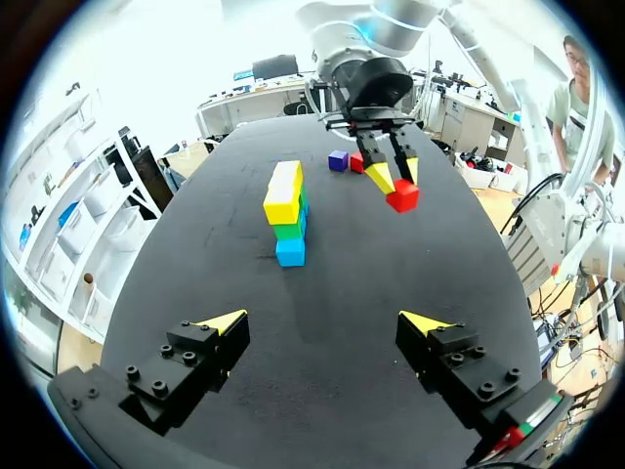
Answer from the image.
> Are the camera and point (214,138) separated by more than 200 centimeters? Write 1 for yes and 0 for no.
1
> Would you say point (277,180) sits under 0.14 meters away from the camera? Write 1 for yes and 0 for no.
0
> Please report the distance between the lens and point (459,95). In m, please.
1.40 meters.
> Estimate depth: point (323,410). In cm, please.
15 centimeters.
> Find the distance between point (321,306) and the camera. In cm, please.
22 centimeters.
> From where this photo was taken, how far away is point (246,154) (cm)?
50 centimeters.
